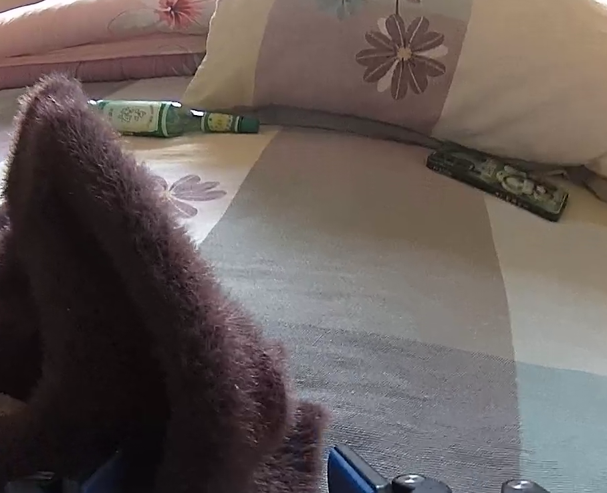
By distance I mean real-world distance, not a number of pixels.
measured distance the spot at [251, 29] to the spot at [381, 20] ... 19 centimetres
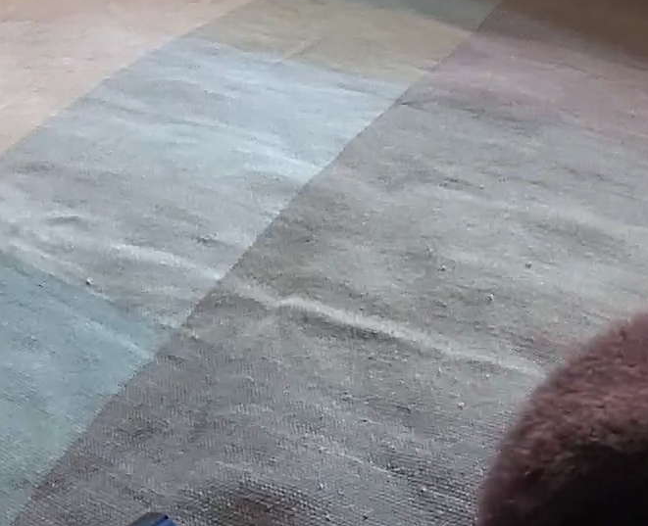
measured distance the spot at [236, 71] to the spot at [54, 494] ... 34 centimetres
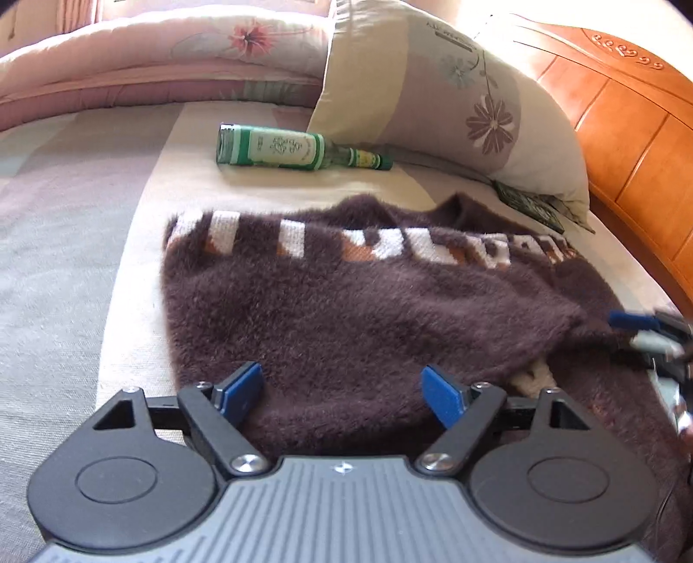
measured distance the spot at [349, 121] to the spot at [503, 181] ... 34 centimetres
